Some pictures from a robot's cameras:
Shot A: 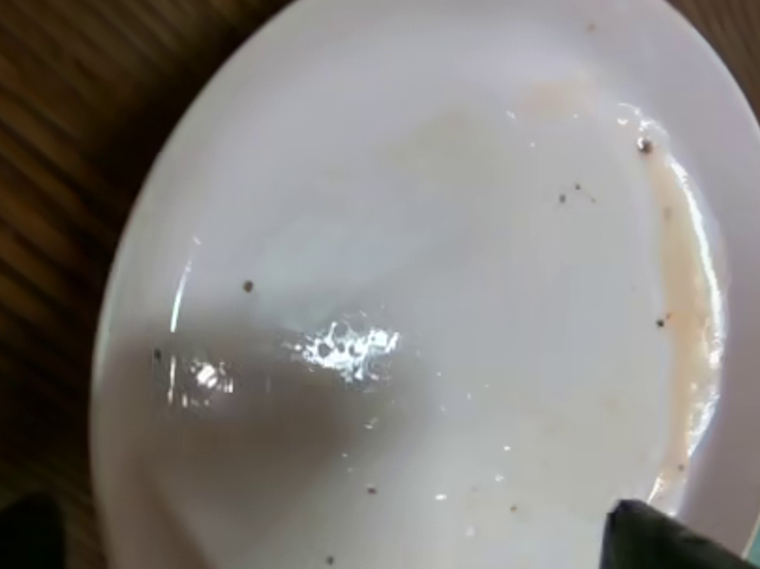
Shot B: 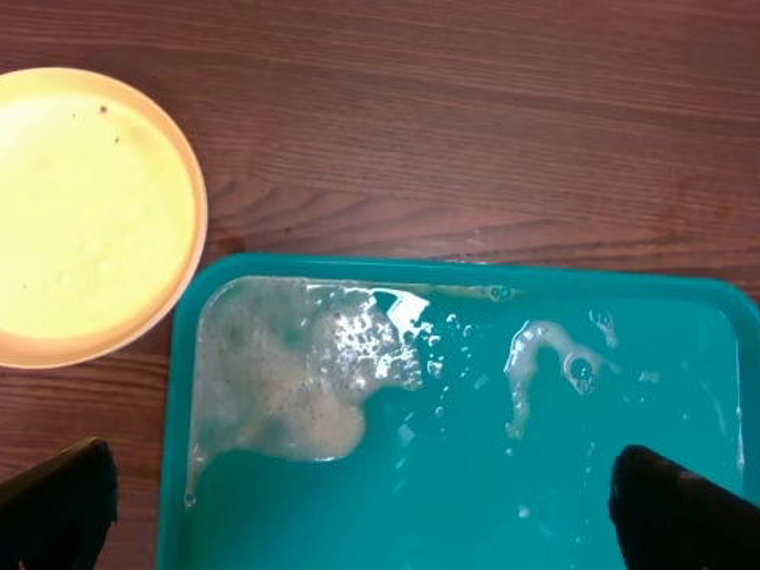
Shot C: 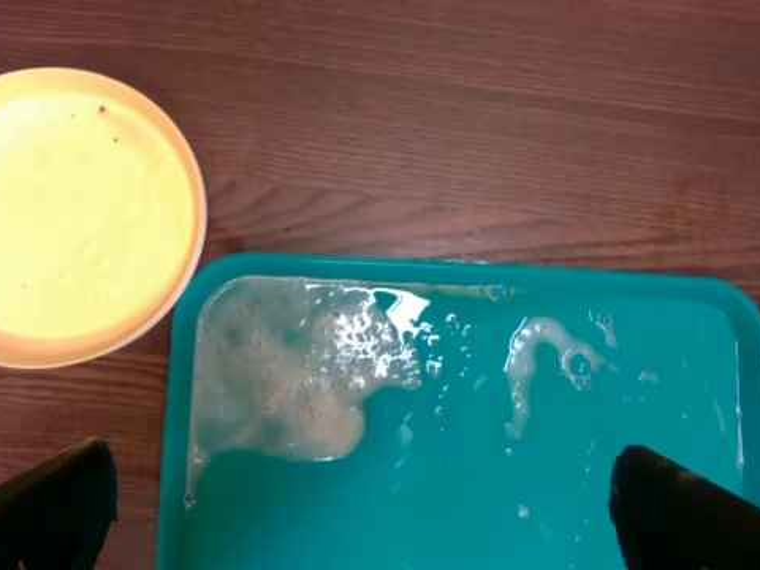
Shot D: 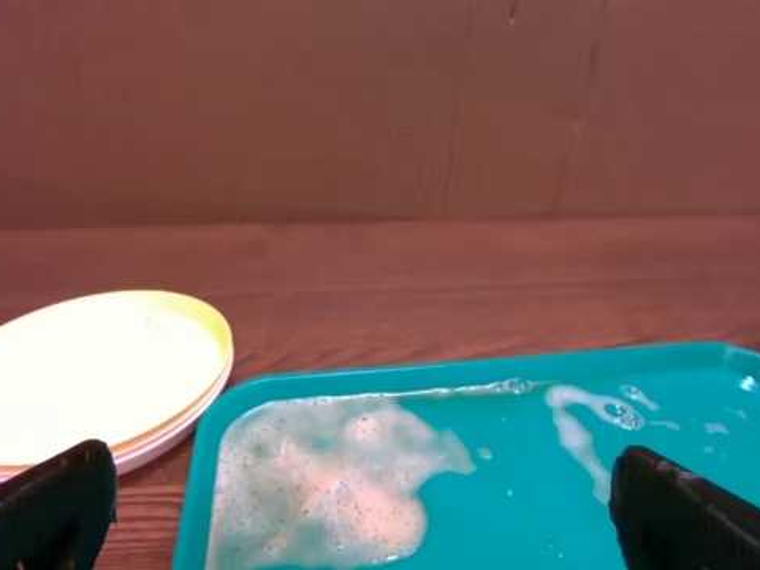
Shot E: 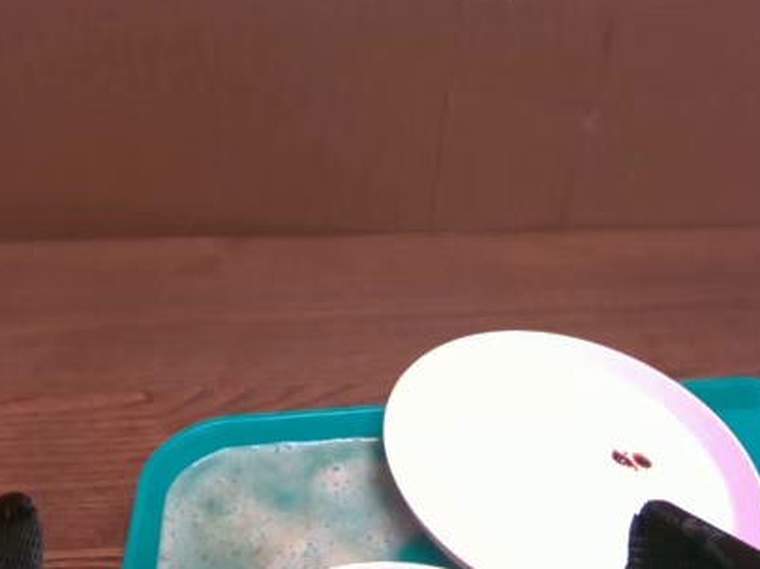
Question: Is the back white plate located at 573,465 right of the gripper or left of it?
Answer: Right.

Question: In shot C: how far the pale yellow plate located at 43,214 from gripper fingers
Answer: 32.1 centimeters.

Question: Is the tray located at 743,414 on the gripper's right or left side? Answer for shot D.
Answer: Right.

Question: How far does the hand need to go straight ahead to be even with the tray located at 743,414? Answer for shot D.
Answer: 20.3 centimeters.

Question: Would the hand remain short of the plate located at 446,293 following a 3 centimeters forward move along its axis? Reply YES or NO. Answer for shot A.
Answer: YES.

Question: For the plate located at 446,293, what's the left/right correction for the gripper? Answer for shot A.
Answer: 2.6 centimeters to the right.

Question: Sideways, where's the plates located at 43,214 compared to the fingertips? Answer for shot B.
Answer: 20.7 centimeters to the left.

